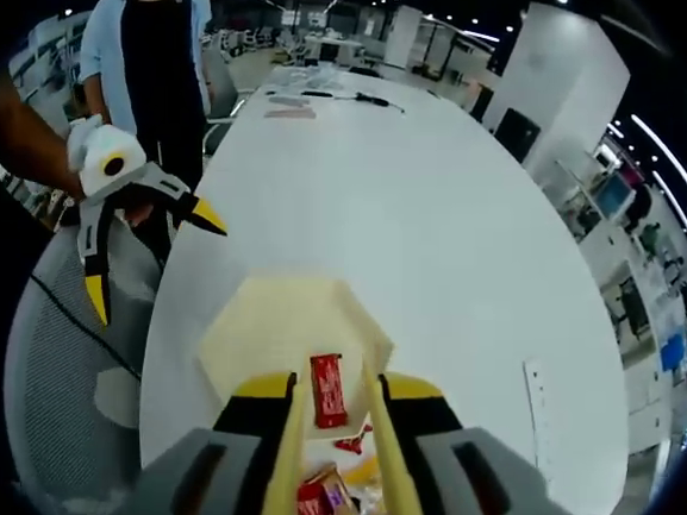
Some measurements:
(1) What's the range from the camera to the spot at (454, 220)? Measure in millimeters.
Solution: Roughly 497 mm.
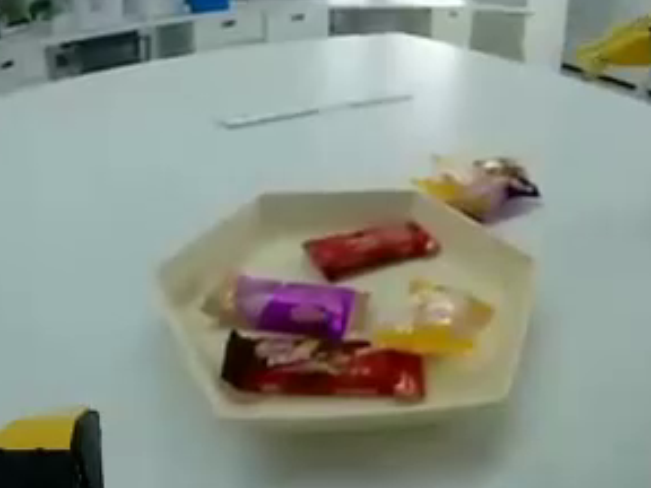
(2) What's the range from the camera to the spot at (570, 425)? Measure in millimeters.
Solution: Roughly 200 mm.
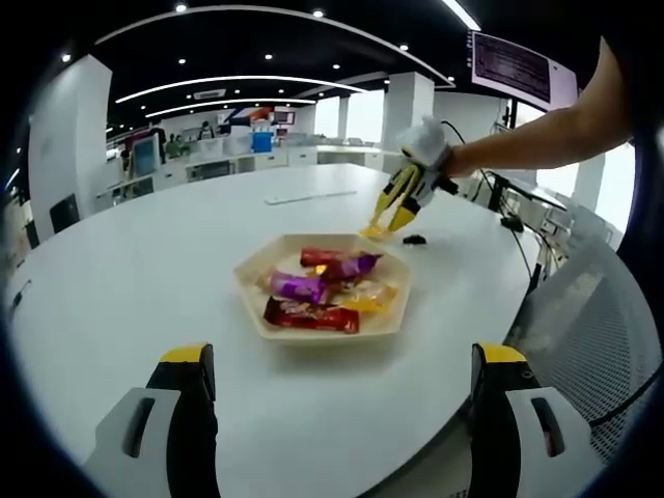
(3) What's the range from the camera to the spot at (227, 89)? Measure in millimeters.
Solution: Roughly 4206 mm.
